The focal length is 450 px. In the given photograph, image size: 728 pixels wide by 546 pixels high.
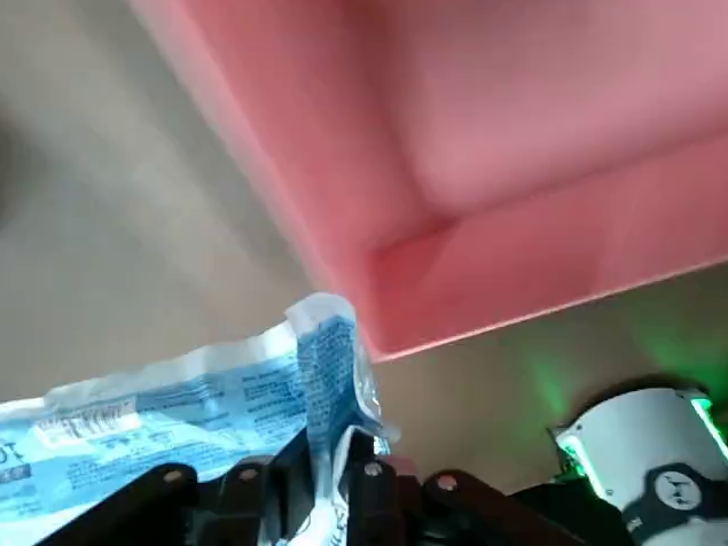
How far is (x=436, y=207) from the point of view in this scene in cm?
33.3

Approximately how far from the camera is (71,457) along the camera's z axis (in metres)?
0.151

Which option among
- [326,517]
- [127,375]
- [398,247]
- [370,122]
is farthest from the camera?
[398,247]

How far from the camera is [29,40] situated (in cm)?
24.2

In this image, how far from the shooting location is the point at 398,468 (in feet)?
0.371

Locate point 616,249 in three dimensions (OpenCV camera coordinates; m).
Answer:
(0.159, -0.015, 0.278)

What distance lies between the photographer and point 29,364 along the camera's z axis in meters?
0.421

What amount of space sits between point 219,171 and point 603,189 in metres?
0.269

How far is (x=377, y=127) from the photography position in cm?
28.6

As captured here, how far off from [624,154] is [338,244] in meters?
0.215

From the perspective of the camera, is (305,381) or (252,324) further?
(252,324)

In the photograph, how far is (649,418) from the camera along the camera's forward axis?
0.508m

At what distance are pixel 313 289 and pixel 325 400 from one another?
262 millimetres

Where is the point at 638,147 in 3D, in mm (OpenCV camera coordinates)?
(194, -89, 312)

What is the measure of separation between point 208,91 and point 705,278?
457 mm

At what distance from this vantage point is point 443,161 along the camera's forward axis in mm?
307

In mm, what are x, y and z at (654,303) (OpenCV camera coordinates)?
(286, 30, 434)

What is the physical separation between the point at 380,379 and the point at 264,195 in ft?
0.836

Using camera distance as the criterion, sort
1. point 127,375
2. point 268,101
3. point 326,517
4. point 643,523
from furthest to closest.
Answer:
point 643,523 > point 268,101 > point 127,375 > point 326,517

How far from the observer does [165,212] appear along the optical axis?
0.321 metres

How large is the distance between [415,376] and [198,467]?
360 millimetres

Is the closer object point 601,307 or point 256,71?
point 256,71

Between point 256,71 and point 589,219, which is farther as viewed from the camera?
point 589,219
